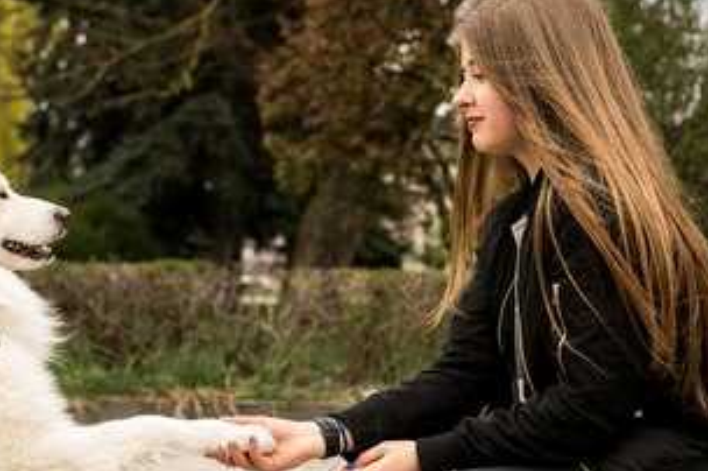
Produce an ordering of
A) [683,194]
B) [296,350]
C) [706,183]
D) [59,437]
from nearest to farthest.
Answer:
[59,437] < [683,194] < [296,350] < [706,183]

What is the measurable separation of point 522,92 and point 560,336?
0.63 metres

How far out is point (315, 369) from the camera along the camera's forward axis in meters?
10.5

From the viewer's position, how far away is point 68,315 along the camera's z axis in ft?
34.7

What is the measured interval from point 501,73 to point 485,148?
222mm

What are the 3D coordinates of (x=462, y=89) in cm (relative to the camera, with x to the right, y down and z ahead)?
(28, -38, 349)

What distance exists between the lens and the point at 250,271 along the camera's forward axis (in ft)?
36.4

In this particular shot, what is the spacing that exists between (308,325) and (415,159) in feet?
11.2

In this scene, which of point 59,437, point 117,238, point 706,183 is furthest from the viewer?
point 117,238

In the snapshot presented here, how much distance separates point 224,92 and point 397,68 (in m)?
6.24

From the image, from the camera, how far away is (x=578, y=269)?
3.19 meters

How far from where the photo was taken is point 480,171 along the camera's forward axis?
3.79m

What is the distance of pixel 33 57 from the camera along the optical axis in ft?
60.1

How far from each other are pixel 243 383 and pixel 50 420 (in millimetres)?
7024

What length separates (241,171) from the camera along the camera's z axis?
1853 cm

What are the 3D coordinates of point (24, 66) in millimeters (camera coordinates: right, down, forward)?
(-4746, -2435, 18539)

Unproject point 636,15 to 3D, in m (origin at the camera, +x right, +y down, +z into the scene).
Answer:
(2.61, -2.03, 12.42)

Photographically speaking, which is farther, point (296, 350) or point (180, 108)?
point (180, 108)

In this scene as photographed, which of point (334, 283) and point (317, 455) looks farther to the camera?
point (334, 283)

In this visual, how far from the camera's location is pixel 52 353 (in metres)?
3.45

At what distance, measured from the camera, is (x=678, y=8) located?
12.9 metres

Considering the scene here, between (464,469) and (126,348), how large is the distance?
7400 millimetres

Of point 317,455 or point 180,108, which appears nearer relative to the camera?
point 317,455
